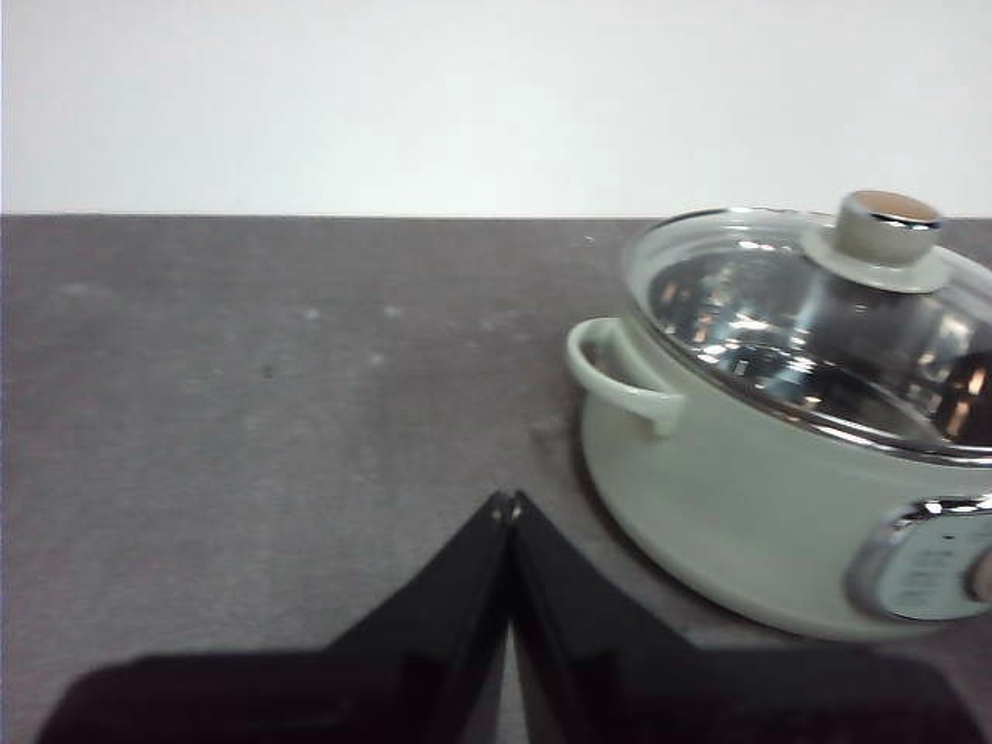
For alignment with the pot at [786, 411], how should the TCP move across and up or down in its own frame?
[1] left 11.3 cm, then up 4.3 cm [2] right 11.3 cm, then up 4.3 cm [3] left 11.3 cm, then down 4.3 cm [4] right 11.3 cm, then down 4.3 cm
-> 4
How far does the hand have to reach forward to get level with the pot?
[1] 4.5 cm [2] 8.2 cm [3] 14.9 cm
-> 3
